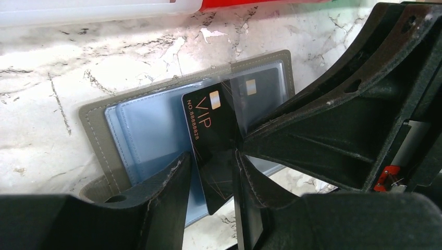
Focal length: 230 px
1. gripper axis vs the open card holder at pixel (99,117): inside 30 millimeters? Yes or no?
no
